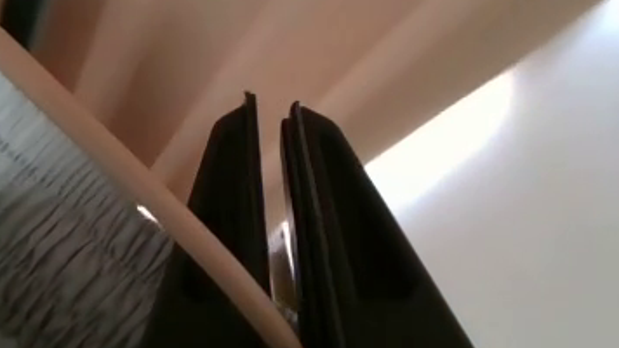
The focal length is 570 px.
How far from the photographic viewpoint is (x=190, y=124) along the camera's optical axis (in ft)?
2.94

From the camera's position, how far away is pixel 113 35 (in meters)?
0.65

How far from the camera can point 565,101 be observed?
0.82 meters

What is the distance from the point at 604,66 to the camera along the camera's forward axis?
2.553 ft

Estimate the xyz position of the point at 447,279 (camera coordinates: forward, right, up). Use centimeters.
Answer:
(96.4, 22.0, -17.1)

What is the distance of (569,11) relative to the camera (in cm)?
77.9

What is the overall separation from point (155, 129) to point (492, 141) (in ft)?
1.72

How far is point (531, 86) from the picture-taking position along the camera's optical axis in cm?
85.5

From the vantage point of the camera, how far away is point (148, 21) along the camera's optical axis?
2.107 ft

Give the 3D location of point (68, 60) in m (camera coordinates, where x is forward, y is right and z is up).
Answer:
(0.659, -0.300, 0.142)

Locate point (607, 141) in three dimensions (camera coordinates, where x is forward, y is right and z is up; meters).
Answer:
(0.781, 0.381, 0.043)

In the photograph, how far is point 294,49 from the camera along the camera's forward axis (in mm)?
781

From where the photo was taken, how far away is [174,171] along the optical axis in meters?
1.01
